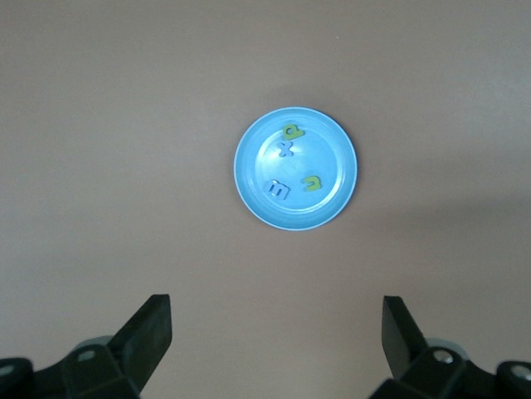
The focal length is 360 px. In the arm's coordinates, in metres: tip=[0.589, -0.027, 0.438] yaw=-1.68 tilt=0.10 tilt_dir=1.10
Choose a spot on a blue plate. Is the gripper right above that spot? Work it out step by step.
Blue plate: pixel (326, 206)
Where the gripper would land: (317, 203)
Offset right in the image ≈ 0.016 m
Offset up in the image ≈ -0.004 m
Image right, in the arm's axes = (cos(yaw), sin(yaw)) = (cos(-1.68), sin(-1.68)) = (-0.109, -0.994)
Image up, in the arm's axes = (-sin(yaw), cos(yaw)) = (0.994, -0.109)
Move = offset right × image right + offset up × image up = 0.016 × (-0.109, -0.994) + (-0.004) × (0.994, -0.109) = (-0.006, -0.015) m
Target = tip + move = (0.589, -0.027) + (-0.006, -0.015) = (0.583, -0.042) m
Length of the move = √((-0.006)² + (-0.015)²) = 0.016 m
Lined up (within 0.02 m)? 0.016 < 0.02, so yes
